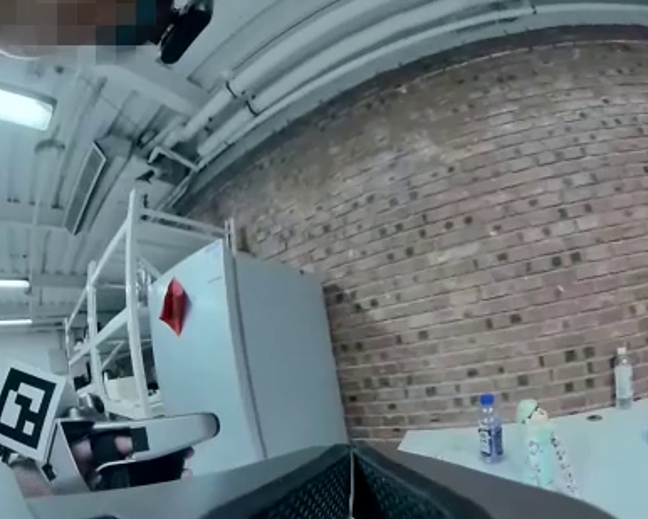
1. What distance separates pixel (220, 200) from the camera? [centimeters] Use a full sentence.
Relative to the camera, pixel (220, 200) sits at a depth of 179.6 centimeters.
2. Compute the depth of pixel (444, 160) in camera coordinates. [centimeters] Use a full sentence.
Pixel (444, 160) sits 102.3 centimeters from the camera.
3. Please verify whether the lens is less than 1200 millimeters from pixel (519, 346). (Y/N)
Y
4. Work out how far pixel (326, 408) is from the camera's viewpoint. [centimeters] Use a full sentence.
The z-distance from the camera to pixel (326, 408) is 87.1 centimeters.
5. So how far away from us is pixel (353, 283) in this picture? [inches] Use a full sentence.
The estimated depth of pixel (353, 283) from the camera is 44.5 inches.
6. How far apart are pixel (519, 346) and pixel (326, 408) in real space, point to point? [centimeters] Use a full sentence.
Taking depth into account, pixel (519, 346) and pixel (326, 408) are 77.7 centimeters apart.
